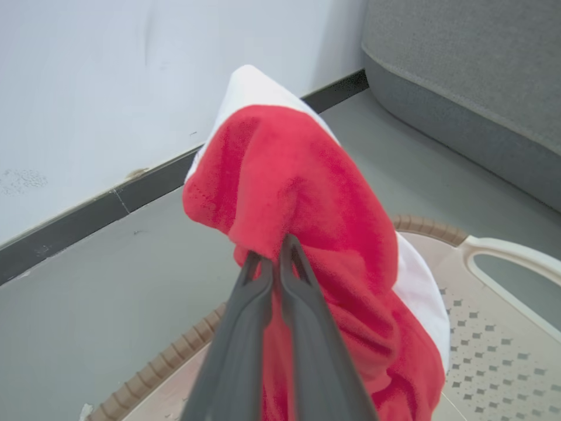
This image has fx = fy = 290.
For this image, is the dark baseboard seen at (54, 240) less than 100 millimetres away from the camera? No.
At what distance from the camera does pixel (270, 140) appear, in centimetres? Pixel (270, 140) sits 9.0 centimetres from the camera.
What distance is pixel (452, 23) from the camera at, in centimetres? Pixel (452, 23) is at a depth of 28.1 centimetres.
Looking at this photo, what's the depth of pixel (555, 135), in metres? From the viewpoint of this photo, pixel (555, 135) is 0.260 metres away.
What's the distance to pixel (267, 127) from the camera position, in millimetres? Pixel (267, 127) has a depth from the camera of 90 millimetres.
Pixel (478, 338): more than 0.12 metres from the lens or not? Yes.
